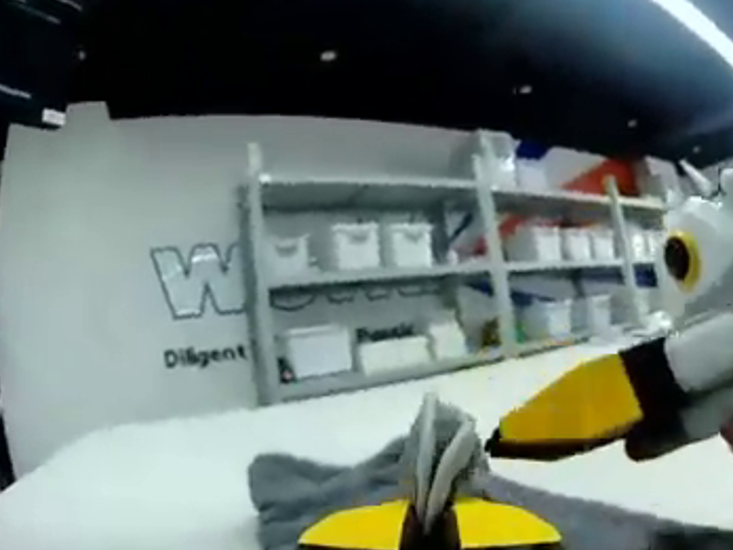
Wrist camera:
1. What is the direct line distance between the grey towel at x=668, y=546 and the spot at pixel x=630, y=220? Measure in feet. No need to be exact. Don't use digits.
sixteen feet
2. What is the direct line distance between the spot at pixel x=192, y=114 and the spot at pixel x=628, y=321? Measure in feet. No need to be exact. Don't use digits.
thirteen feet
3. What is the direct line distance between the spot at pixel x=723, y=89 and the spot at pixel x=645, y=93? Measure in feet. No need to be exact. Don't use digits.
three feet
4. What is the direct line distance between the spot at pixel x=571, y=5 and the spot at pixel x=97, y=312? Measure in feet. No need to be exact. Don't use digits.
twelve feet
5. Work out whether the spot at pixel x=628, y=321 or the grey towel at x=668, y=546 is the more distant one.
the spot at pixel x=628, y=321
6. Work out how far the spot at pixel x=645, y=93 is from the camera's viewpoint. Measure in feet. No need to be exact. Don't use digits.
eleven feet
